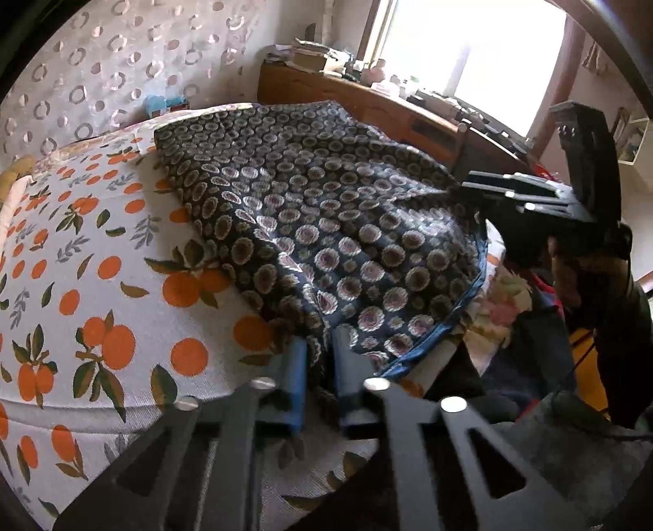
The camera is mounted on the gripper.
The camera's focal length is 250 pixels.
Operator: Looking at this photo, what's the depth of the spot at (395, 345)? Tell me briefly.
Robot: I'd estimate 5.2 inches.
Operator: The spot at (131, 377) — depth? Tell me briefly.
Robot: It's about 3.7 inches away.
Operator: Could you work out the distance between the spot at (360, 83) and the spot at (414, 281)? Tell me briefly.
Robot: Just about 69.4 inches.
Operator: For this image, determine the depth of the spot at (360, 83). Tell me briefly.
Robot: Roughly 51.9 inches.
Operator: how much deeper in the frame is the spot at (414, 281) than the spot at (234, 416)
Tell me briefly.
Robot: by 3.4 inches
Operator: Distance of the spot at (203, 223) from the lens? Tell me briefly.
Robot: Its depth is about 6.2 inches.
